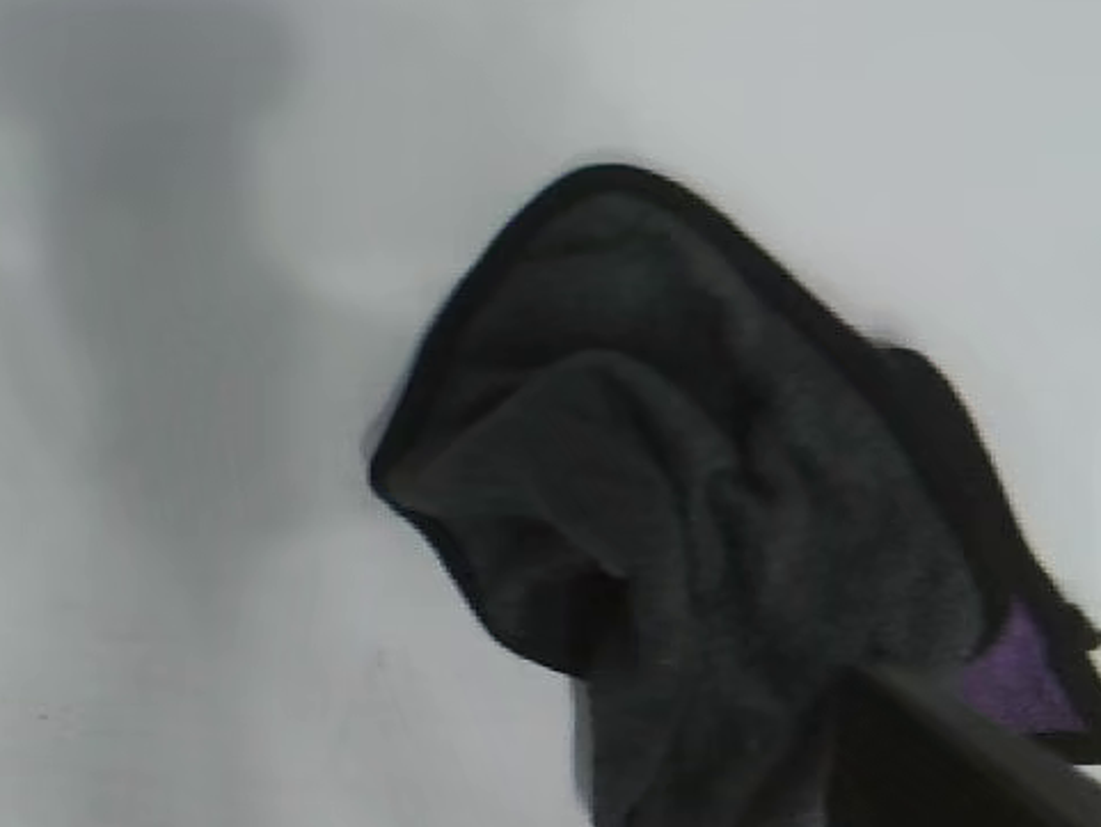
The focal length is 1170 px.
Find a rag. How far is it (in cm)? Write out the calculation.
Pixel: (722, 530)
Opposite edges: (530, 659), (953, 394)
Size in pixels = sqrt((953 - 530)**2 + (659 - 394)**2) = 499 px
Physical size ~ 11.6 cm
Depth = focal length * physical size / size in pixels = 1170 * 11.6 / 499 = 27.2 cm
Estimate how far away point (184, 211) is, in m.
0.32
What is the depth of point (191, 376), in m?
0.32
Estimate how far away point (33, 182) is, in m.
0.33
